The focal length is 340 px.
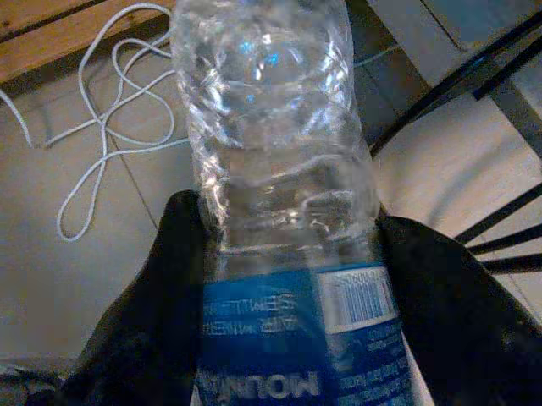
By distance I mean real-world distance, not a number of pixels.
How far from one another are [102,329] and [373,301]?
5.2 centimetres

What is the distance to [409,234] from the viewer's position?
79 mm

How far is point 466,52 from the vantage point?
1.212 feet

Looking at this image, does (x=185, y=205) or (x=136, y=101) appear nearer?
(x=185, y=205)

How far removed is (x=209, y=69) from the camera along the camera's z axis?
83mm

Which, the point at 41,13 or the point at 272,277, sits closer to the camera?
the point at 272,277

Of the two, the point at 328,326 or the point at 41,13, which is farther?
the point at 41,13

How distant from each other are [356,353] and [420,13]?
43.0cm

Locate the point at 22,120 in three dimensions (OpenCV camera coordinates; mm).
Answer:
(-479, -152, 658)

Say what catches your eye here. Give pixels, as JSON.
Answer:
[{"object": "clear plastic water bottle", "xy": [276, 182]}]

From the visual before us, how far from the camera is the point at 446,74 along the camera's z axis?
1.332 feet

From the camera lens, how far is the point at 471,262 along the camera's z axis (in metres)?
0.069

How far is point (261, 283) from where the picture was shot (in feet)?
0.219

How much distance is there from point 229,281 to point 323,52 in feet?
0.194

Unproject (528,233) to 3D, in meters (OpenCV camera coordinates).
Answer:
(0.322, 0.042, 0.428)

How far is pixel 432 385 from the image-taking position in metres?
0.066

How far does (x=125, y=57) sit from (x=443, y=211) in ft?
2.228

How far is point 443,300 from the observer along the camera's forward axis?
0.065m
